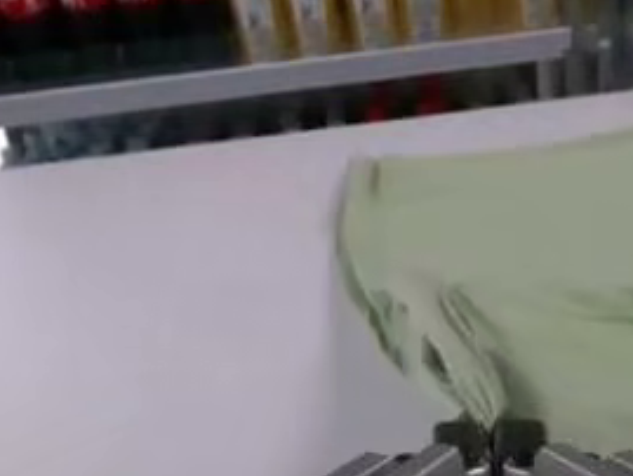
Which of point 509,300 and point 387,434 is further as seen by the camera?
point 509,300

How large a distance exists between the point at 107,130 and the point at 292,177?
2.708ft

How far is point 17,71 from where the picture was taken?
1082 millimetres

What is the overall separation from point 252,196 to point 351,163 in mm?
67

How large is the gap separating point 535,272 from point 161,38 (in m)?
0.803

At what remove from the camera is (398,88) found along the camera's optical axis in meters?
1.142

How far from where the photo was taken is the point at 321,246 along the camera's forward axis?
43.3 centimetres

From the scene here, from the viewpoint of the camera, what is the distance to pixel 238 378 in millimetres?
343

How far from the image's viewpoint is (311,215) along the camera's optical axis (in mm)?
467

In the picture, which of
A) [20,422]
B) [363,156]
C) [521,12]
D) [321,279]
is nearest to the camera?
[20,422]

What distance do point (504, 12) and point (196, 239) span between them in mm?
706

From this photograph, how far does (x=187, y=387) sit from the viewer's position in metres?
0.343

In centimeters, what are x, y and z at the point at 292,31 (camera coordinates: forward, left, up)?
(104.5, 2.8, 27.3)

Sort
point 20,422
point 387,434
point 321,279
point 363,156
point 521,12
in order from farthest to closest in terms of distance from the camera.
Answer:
point 521,12 > point 363,156 > point 321,279 > point 20,422 > point 387,434

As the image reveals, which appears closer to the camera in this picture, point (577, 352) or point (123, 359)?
point (577, 352)

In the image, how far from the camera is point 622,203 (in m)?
0.411

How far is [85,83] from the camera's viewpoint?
1.071m

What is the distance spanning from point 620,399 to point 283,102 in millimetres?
1069

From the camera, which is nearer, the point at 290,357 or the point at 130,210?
the point at 290,357

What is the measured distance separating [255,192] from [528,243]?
0.189 meters

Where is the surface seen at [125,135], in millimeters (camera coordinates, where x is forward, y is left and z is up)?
(1268, 289, 159)

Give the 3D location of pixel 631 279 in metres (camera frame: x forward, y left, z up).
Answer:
(0.349, -0.150, -0.020)

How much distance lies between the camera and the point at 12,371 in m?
0.376
